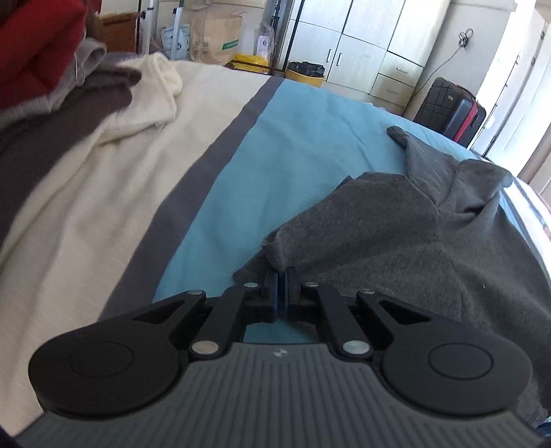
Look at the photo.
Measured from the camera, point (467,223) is 226 mm away.
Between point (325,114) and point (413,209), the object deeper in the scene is point (325,114).
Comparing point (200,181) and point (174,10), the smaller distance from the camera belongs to point (200,181).
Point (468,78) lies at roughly 1039 mm from the camera.
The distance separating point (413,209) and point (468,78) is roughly 1560 mm.
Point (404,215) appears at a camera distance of 187 mm.
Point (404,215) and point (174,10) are 1503 mm apart.
